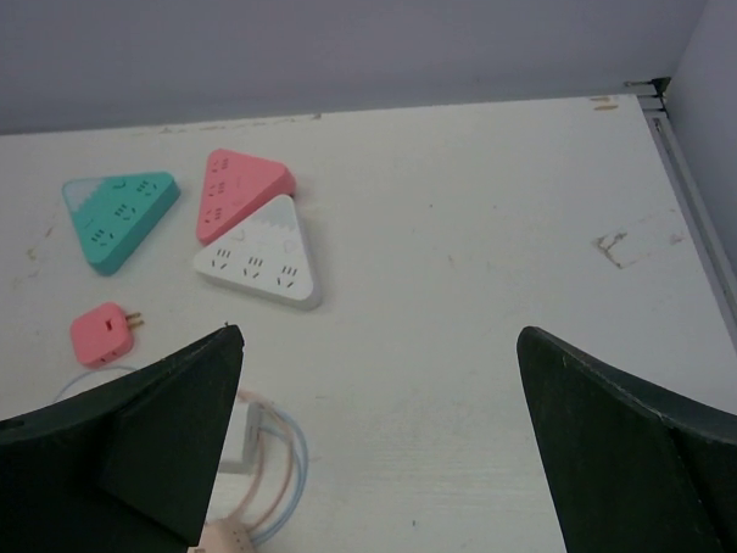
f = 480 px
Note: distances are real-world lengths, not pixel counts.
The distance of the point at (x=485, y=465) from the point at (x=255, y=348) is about 10.1 in.
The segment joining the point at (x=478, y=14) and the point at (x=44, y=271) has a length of 24.8 in.
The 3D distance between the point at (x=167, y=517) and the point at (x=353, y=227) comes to 19.2 in.
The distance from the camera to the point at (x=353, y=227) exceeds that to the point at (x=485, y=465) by 6.4 in.
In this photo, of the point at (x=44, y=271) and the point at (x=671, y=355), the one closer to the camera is the point at (x=671, y=355).
